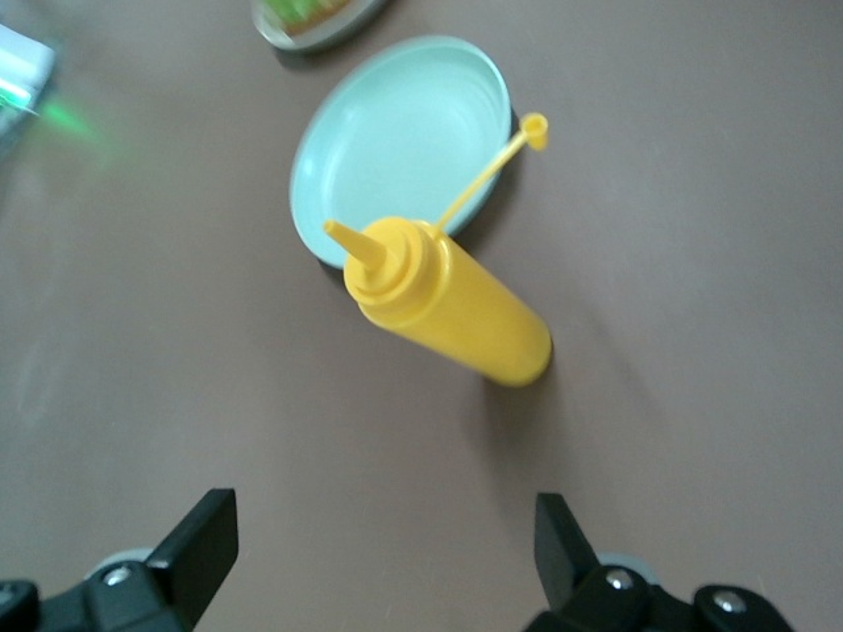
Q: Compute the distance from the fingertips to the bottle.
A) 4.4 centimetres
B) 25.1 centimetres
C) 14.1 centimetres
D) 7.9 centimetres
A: D) 7.9 centimetres
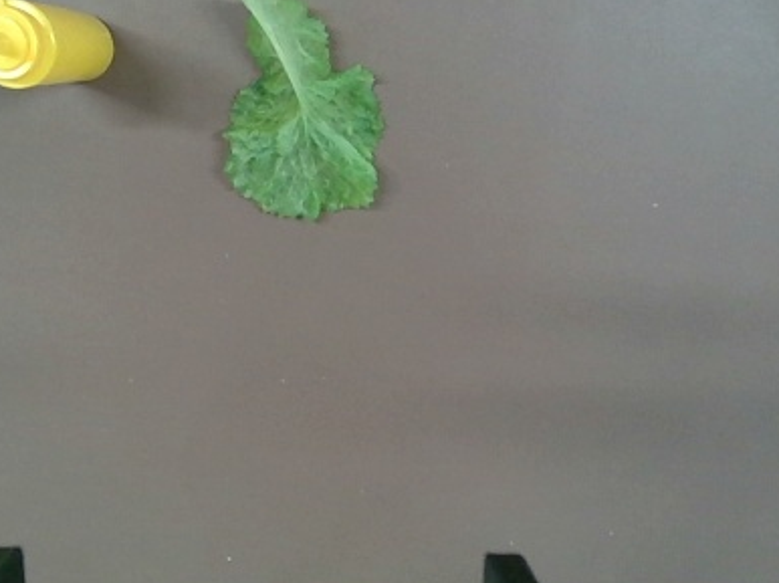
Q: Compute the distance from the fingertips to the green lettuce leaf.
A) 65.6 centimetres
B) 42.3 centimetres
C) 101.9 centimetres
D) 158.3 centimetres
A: B) 42.3 centimetres
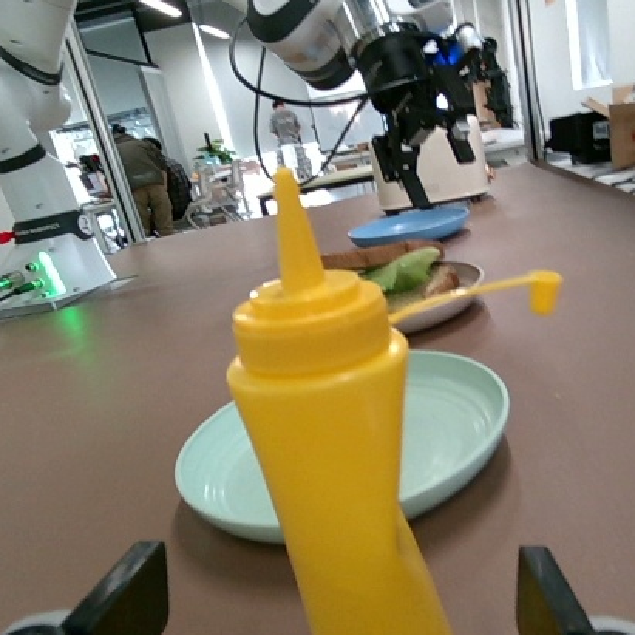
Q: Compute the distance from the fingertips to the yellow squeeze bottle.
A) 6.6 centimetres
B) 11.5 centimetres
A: A) 6.6 centimetres
